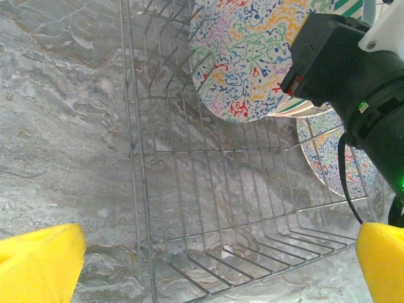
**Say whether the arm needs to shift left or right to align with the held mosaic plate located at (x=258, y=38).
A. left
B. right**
B

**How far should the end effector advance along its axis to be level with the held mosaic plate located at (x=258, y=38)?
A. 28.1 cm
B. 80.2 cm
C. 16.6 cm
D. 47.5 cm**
A

